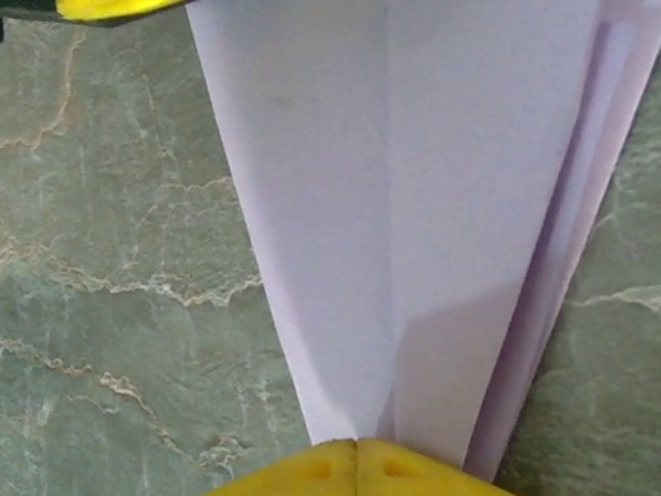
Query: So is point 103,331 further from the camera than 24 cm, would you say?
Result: Nope.
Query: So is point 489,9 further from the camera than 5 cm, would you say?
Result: Yep.
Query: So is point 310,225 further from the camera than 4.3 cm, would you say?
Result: Yep.
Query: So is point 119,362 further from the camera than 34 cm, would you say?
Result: Nope.
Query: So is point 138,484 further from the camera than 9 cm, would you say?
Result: Yep.
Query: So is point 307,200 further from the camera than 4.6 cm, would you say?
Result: Yep.
